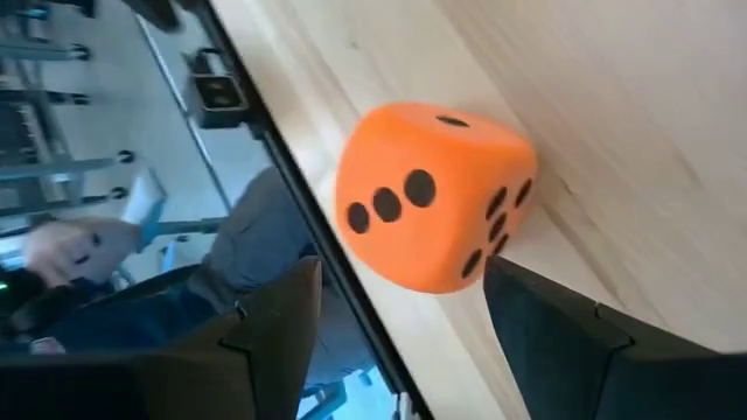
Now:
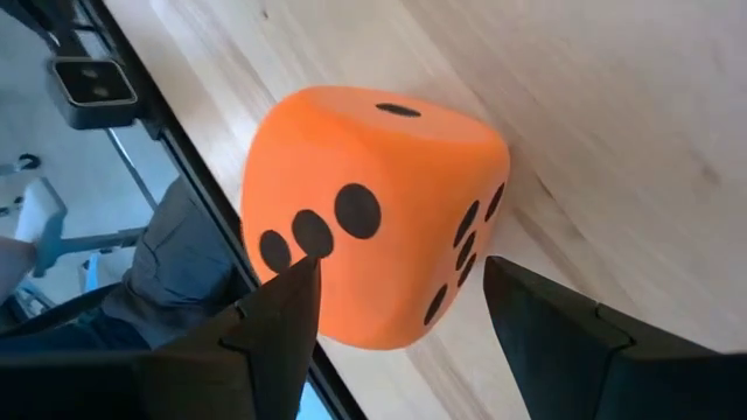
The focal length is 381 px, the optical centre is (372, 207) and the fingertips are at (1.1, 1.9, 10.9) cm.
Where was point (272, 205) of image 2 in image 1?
[359, 184]
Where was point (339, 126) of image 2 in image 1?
[411, 130]
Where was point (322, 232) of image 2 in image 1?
[393, 203]
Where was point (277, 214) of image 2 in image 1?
[362, 190]
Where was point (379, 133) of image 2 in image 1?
[438, 137]
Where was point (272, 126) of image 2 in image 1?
[362, 130]
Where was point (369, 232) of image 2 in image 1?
[427, 203]
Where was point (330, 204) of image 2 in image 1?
[401, 183]
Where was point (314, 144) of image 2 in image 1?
[393, 140]
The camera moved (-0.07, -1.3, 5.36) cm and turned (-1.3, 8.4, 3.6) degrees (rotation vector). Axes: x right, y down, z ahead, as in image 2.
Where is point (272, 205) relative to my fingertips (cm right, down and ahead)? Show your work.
Match in image 1: (359, 184)
Lens distortion: small
Corrected for the turn = (359, 184) rotated by (1.3, -8.4, -3.6) degrees = (301, 178)
Parallax in x = 301 - 272 = 29 px
Pixels from centre = 301 - 372 = -71 px
Depth = (focal length * move right - pixels from centre * move ahead) / parallax = (381 * (-0.07) - (-71) * 5.36) / 29 = (-26.67 - (-380.56)) / 29 = 353.89 / 29 = 12.2 cm
Right of the camera = (x - centre x) * depth / focal length = (272 - 372) * 12.2 / 381 = -3.2 cm
Down from the camera = (y - centre y) * depth / focal length = (205 - 207) * 12.2 / 381 = -0.1 cm
Offset = (right, down, depth) - fingertips = (-3.2, -0.1, 12.2) - (1.1, 1.9, 10.9) = (-4.3, -2.0, 1.3) cm
Would closing now pinch that exact spot? no
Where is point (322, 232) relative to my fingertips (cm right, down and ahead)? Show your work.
Match in image 1: (393, 203)
Lens distortion: small
Corrected for the turn = (393, 203) rotated by (1.3, -8.4, -3.6) degrees = (336, 195)
Parallax in y = 195 - 232 = -37 px
Pixels from centre = 195 - 207 = -12 px
Depth = (focal length * move down - pixels from centre * move ahead) / parallax = (381 * (-1.3) - (-12) * 5.36) / (-37) = (-495.3 - (-64.32)) / (-37) = -430.98 / (-37) = 11.6 cm
Right of the camera = (x - centre x) * depth / focal length = (322 - 372) * 11.6 / 381 = -1.5 cm
Down from the camera = (y - centre y) * depth / focal length = (232 - 207) * 11.6 / 381 = 0.8 cm
Offset = (right, down, depth) - fingertips = (-1.5, 0.8, 11.6) - (1.1, 1.9, 10.9) = (-2.6, -1.1, 0.7) cm
Would closing now pinch that exact spot? maybe
